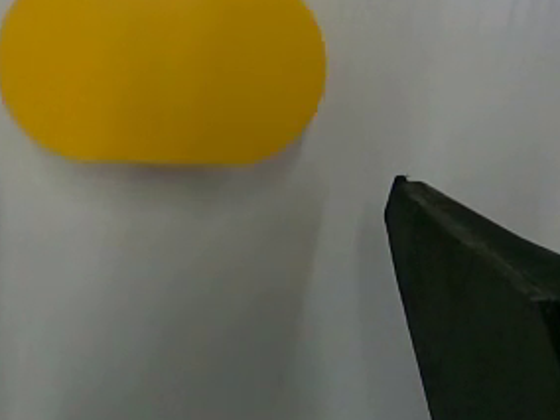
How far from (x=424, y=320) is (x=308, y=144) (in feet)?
0.189

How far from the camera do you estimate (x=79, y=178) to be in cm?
17.7

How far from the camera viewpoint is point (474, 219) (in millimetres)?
125

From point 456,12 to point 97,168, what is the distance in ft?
0.293

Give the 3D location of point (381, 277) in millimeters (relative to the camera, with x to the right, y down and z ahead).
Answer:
(23, 15, 189)

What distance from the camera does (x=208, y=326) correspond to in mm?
188

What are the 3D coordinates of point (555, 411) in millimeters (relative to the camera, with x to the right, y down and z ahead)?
(29, 21, 90)

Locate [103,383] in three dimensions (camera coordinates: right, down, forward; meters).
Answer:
(-0.043, 0.042, 0.190)

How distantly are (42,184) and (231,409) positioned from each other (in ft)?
0.232

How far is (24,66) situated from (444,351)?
0.295 feet

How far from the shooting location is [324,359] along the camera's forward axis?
0.193 m

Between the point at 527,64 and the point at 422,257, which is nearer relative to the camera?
the point at 422,257

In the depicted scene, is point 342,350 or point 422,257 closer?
point 422,257

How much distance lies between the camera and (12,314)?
0.603 feet

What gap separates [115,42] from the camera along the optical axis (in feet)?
0.468

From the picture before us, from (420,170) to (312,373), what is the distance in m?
0.055

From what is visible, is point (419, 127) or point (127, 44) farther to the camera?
point (419, 127)

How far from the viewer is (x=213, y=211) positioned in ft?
0.596

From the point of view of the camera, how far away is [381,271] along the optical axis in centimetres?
18.8

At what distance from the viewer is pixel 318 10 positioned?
0.172 m

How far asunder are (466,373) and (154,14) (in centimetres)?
8.2
